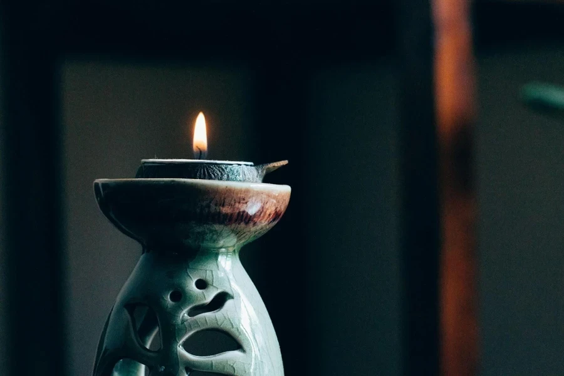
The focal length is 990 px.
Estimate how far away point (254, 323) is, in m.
0.364
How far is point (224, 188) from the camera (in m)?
0.345
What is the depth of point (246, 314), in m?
0.363
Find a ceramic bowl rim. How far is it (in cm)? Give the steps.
Location: (201, 183)
Edge pixels: (96, 179), (291, 188)
Size in pixels = sqrt((291 - 96)^2 + (188 - 179)^2) = 195 px
True size: about 6.9 cm
Distance = focal length * true size / size in pixels = 990 * 6.9 / 195 = 35.0 cm
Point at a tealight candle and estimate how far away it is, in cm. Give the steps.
Location: (205, 165)
Edge pixels: (141, 161), (286, 163)
Size in pixels = sqrt((286 - 141)^2 + (163 - 161)^2) = 145 px
True size: about 5.2 cm
Distance = focal length * true size / size in pixels = 990 * 5.2 / 145 = 35.5 cm
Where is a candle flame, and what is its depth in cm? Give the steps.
Location: (200, 138)
Edge pixels: (200, 112), (200, 158)
Size in pixels = 158 - 112 = 46 px
True size: about 1.8 cm
Distance = focal length * true size / size in pixels = 990 * 1.8 / 46 = 38.7 cm
